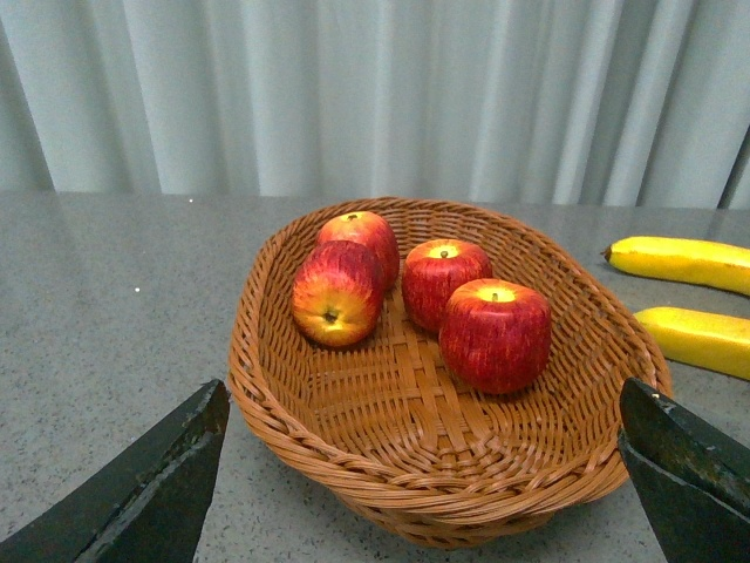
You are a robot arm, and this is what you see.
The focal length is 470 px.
Hey, how wide's one of the apples? Measure in cm. Just the number.
6.7
Checking: how far is the apples from my camera right now? Measure in cm. Just the number.
27.1
